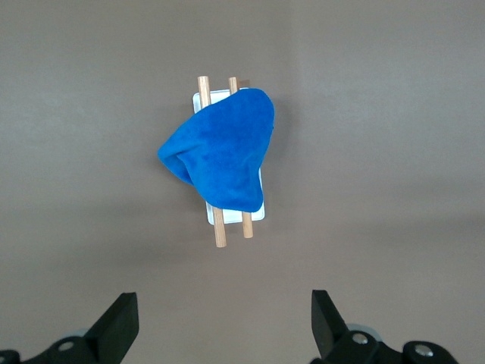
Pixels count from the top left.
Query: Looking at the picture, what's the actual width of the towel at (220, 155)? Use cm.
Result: 14.9 centimetres
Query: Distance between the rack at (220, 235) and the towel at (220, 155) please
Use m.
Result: 0.117 metres
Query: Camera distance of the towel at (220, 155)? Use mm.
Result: 397 millimetres
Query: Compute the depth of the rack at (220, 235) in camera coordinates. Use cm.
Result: 42.6 centimetres
